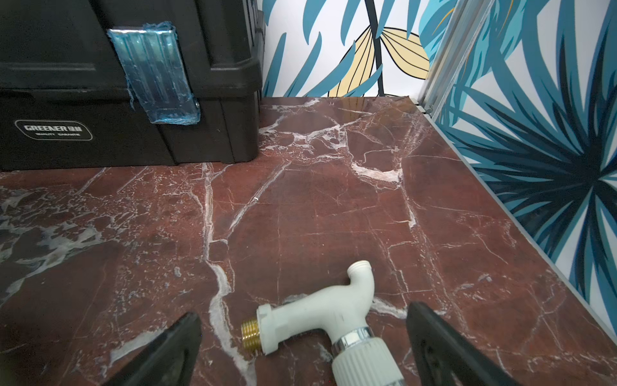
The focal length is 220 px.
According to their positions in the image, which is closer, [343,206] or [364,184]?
[343,206]

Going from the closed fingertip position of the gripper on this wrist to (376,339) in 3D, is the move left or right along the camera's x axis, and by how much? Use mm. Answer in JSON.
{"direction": "right", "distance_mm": 45}

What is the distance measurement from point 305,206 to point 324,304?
103mm

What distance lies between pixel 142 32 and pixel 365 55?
1.133 ft

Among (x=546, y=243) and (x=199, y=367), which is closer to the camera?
(x=199, y=367)

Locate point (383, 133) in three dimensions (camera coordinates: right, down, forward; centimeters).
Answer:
(12.3, -8.0, 33.3)

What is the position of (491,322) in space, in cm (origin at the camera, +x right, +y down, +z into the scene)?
(15.1, 9.9, 17.3)

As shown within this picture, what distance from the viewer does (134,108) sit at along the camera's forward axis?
20.0cm

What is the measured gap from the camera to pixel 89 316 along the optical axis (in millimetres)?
163

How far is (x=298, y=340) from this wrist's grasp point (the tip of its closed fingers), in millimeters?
83

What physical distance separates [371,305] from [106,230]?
0.830 ft

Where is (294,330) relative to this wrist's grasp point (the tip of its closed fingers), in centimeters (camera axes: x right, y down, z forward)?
(-0.6, 3.9, 5.3)

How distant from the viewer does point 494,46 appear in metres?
0.323

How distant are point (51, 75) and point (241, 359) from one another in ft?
0.831

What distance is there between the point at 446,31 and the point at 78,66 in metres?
0.497

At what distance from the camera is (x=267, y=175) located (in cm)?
26.5

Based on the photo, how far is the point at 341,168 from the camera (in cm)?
27.9

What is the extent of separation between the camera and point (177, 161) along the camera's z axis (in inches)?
10.35

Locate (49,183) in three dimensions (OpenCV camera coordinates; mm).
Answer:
(-284, -6, 241)

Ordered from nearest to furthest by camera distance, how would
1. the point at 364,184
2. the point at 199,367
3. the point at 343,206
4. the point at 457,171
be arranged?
the point at 199,367
the point at 343,206
the point at 364,184
the point at 457,171

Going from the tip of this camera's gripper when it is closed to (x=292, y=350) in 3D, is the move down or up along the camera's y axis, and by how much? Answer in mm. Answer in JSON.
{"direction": "down", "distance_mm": 57}

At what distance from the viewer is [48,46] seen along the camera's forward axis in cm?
16.6

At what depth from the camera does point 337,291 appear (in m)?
0.162

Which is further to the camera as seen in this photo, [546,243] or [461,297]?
[546,243]

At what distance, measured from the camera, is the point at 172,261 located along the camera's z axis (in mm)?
192

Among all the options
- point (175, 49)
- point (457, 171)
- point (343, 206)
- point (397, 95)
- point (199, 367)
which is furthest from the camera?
point (397, 95)

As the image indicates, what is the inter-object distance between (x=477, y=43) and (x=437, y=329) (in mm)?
451
